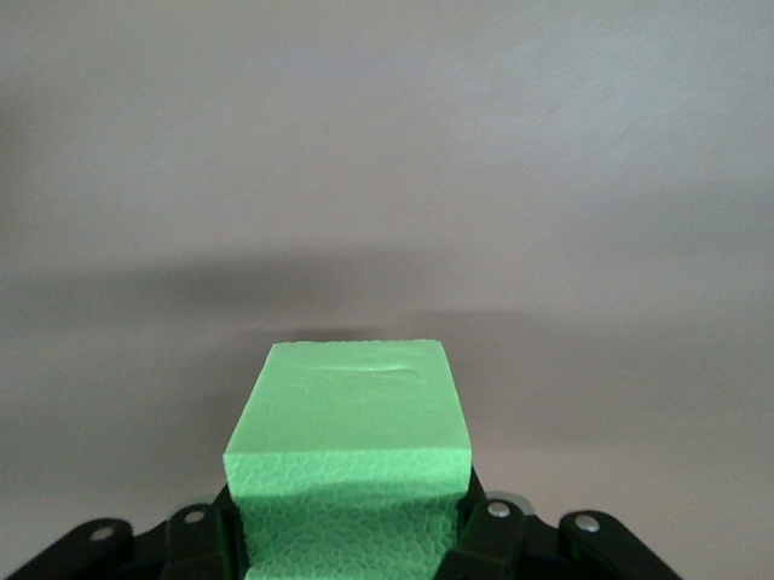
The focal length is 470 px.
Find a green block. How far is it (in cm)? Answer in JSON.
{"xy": [347, 456], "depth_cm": 11.1}
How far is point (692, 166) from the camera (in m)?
0.210
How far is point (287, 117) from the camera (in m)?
0.217
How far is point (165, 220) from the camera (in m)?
0.232
